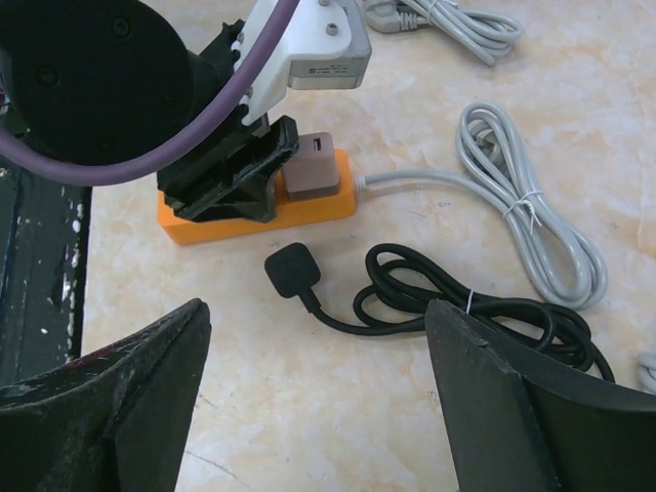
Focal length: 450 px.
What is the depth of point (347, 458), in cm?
30.4
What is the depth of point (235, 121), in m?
0.236
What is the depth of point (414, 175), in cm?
38.2
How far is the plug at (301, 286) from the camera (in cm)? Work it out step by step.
True span: about 5.2 cm
Edges: (280, 249), (315, 311)
Span in pixels = sqrt((315 - 280)^2 + (311 - 249)^2) = 71 px
Depth = focal length * true span / span in pixels = 450 * 5.2 / 71 = 33.0 cm
